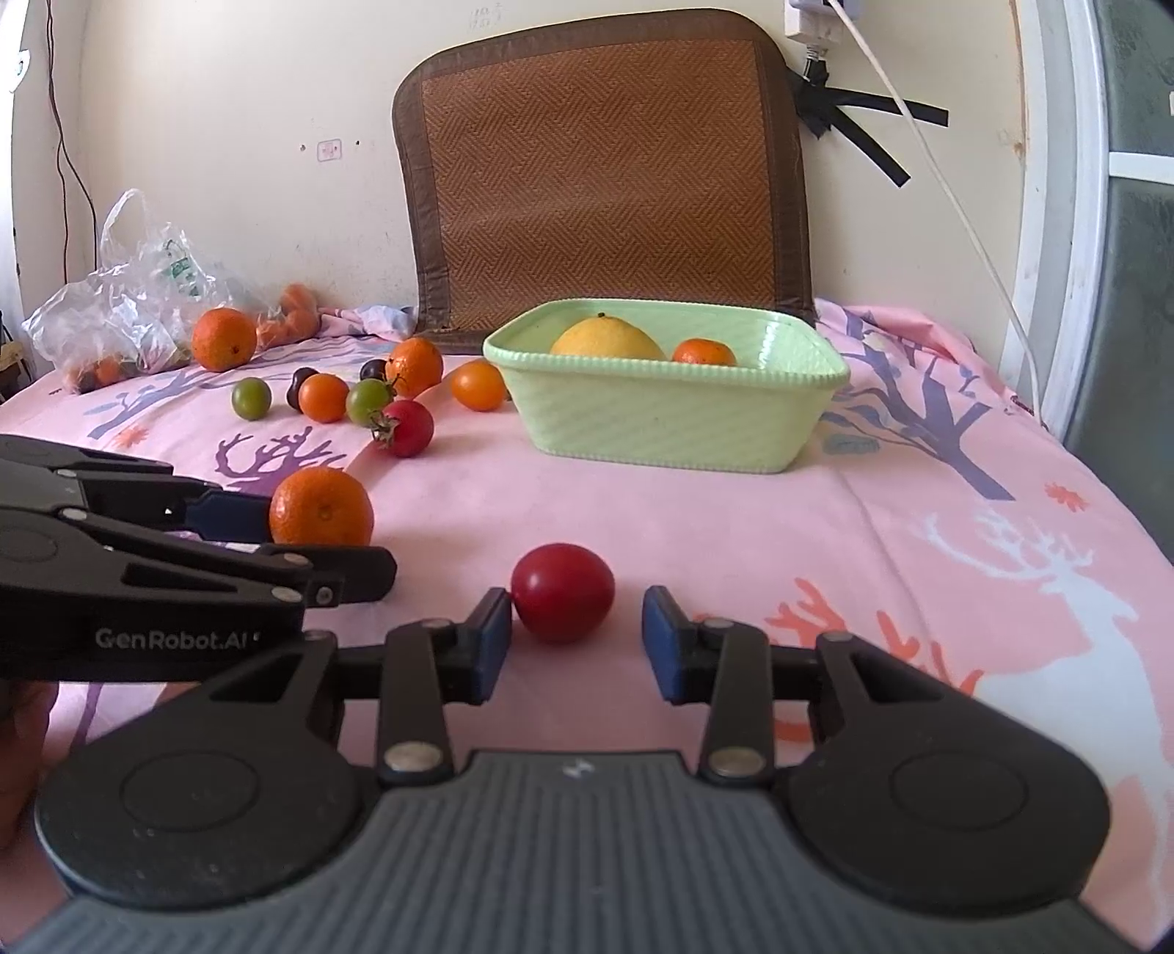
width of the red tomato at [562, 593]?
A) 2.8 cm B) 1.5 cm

A)

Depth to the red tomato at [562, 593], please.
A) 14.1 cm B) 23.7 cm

A)

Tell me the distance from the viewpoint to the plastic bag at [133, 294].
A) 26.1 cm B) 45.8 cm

B)

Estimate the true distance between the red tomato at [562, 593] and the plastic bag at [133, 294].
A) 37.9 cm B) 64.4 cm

B)

